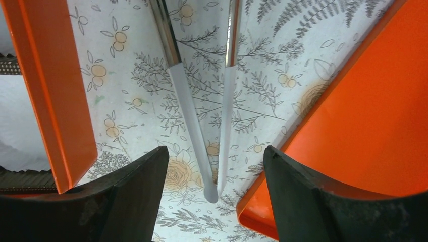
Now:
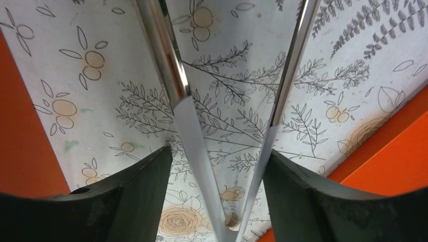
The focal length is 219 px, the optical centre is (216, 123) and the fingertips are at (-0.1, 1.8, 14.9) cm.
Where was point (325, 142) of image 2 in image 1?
[282, 104]
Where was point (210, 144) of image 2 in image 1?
[195, 102]
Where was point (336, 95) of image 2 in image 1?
[283, 65]
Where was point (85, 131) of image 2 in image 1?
[109, 89]
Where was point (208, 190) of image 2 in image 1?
[197, 146]
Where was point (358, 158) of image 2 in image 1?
[311, 119]
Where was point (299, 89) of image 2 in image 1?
[254, 60]
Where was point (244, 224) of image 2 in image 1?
[225, 178]
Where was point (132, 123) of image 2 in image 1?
[141, 83]
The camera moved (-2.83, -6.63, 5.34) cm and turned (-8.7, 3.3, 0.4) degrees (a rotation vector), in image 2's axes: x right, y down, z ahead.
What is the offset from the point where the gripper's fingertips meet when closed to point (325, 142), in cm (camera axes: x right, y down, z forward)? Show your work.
In image 1: (282, 104)
Lens distortion: small
With the camera's turn undone = (282, 104) rotated by (8.7, -3.3, -0.4) degrees = (270, 70)
Disparity in y = 70 - 142 = -72 px
Pixels from centre = 70 - 123 = -53 px
Depth = (focal length * move down - pixels from centre * move ahead) / disparity = (219 * (-6.63) - (-53) * 5.34) / (-72) = (-1451.97 - (-283.02)) / (-72) = -1168.95 / (-72) = 16.2 cm
Right of the camera = (x - centre x) * depth / focal length = (325 - 216) * 16.2 / 219 = 8.1 cm
Down from the camera = (y - centre y) * depth / focal length = (142 - 123) * 16.2 / 219 = 1.4 cm
From the fingertips = (right, down, depth) - fingertips = (8.1, 1.4, 16.2) - (-0.1, 1.8, 14.9) = (8.2, -0.4, 1.3) cm
Between the fingers? no
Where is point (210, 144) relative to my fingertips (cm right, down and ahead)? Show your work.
In image 1: (195, 102)
Lens distortion: small
With the camera's turn undone = (195, 102) rotated by (8.7, -3.3, -0.4) degrees = (181, 68)
Disparity in y = 68 - 144 = -76 px
Pixels from centre = 68 - 123 = -55 px
Depth = (focal length * move down - pixels from centre * move ahead) / disparity = (219 * (-6.63) - (-55) * 5.34) / (-76) = (-1451.97 - (-293.7)) / (-76) = -1158.27 / (-76) = 15.2 cm
Right of the camera = (x - centre x) * depth / focal length = (210 - 216) * 15.2 / 219 = -0.4 cm
Down from the camera = (y - centre y) * depth / focal length = (144 - 123) * 15.2 / 219 = 1.5 cm
From the fingertips = (right, down, depth) - fingertips = (-0.4, 1.5, 15.2) - (-0.1, 1.8, 14.9) = (-0.3, -0.3, 0.3) cm
Between the fingers? maybe
